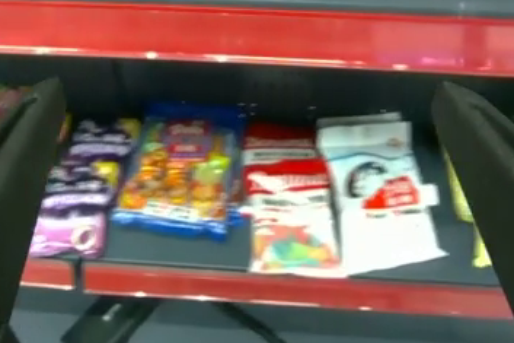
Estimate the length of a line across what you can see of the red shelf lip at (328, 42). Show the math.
Physical span ≈ 3.8 cm
Edges: (327, 66), (330, 13)
Span in the image = √((330 - 327)² + (66 - 13)²) = 53 px
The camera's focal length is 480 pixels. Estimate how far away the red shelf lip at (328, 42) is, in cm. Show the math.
Distance from the camera = focal length × physical span / span in the image = 480 × 3.8 / 53 = 34.4 cm
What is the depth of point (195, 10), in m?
0.345
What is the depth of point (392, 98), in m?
0.779
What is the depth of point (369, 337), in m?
0.954
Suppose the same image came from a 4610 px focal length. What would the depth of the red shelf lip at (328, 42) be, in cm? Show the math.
Distance from the camera = focal length × physical span / span in the image = 4610 × 3.8 / 53 = 330.5 cm
